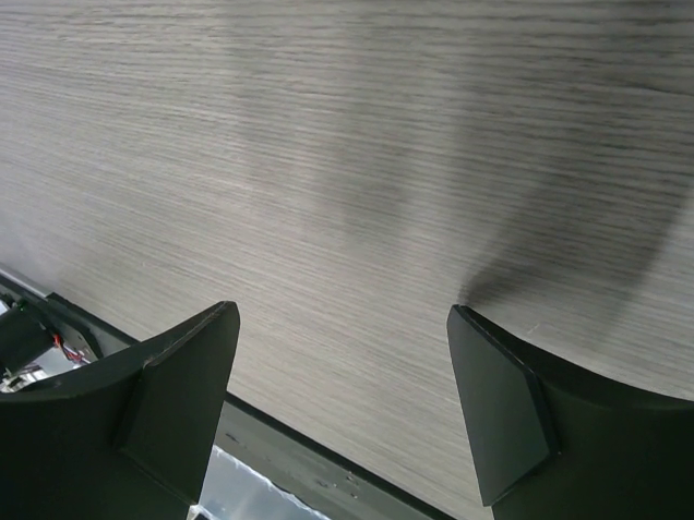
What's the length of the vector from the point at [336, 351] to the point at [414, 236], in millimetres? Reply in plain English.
Around 92 mm, point to point.
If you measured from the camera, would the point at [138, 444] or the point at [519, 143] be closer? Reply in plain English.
I'd say the point at [138, 444].
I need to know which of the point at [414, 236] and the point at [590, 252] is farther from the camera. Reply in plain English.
The point at [414, 236] is more distant.
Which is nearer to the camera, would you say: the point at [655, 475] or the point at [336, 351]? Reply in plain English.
The point at [655, 475] is closer.
